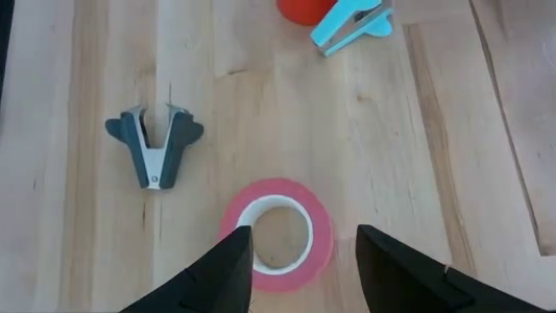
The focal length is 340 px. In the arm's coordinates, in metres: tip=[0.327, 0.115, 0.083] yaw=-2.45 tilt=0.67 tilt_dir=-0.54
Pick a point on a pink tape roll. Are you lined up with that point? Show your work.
Pink tape roll: pixel (276, 235)
Where the gripper would land, going straight down: (340, 261)
Gap right in the picture: about -0.038 m
Gap up in the picture: about 0.016 m
Picture right, in the arm's axes = (cos(yaw), sin(yaw)) = (cos(-2.45), sin(-2.45)) = (-0.770, -0.638)
Picture up, in the arm's axes = (-sin(yaw), cos(yaw)) = (0.638, -0.770)
Move = gap right * picture right + gap up * picture up = -0.038 * (-0.770, -0.638) + 0.016 * (0.638, -0.770) = (0.039, 0.012) m
Target = tip + move = (0.327, 0.115) + (0.039, 0.012) = (0.366, 0.127) m
Distance to move = sqrt(0.039^2 + 0.012^2) = 0.041 m
Lined up (within 0.02 m)? 0.041 >= 0.02, so no
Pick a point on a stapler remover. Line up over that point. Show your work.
Stapler remover: pixel (154, 146)
Where the gripper would land, going straight down: (340, 261)
Gap right in the picture: about -0.124 m
Gap up in the picture: about 0.079 m
Picture right, in the arm's axes = (cos(yaw), sin(yaw)) = (cos(-2.45), sin(-2.45)) = (-0.770, -0.638)
Picture up, in the arm's axes = (-sin(yaw), cos(yaw)) = (0.638, -0.770)
Move = gap right * picture right + gap up * picture up = -0.124 * (-0.770, -0.638) + 0.079 * (0.638, -0.770) = (0.146, 0.018) m
Target = tip + move = (0.327, 0.115) + (0.146, 0.018) = (0.473, 0.133) m
Distance to move = sqrt(0.146^2 + 0.018^2) = 0.147 m
Lined up before the move (within 0.02 m)? 0.147 >= 0.02, so no
